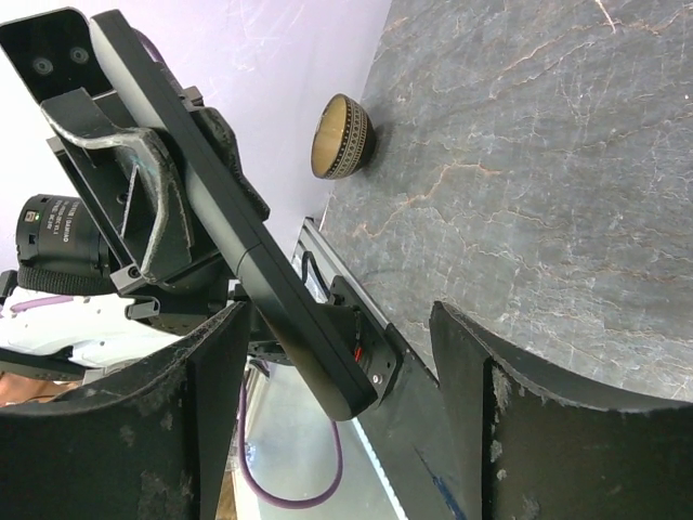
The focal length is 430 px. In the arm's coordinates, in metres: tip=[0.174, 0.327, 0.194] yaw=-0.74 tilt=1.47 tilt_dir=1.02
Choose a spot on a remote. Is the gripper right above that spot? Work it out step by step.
Remote: at (229, 228)
Where the gripper would land: (645, 362)
Gap right in the image ≈ 0.018 m, ignoring height (the point only appears left of the landing spot because of the viewpoint)
Gap up in the image ≈ 0.013 m
Image right, in the arm's axes = (cos(yaw), sin(yaw)) = (cos(-0.74), sin(-0.74)) = (0.738, -0.674)
Image up, in the arm's axes = (-sin(yaw), cos(yaw)) = (0.674, 0.738)
Move = gap right × image right + gap up × image up = 0.018 × (0.738, -0.674) + 0.013 × (0.674, 0.738) = (0.022, -0.003) m
Goal = tip + move = (0.174, 0.327) + (0.022, -0.003) = (0.196, 0.324) m
Length of the move = √(0.022² + (-0.003)²) = 0.022 m
Lined up (within 0.02 m)? 0.022 ≥ 0.02, so no
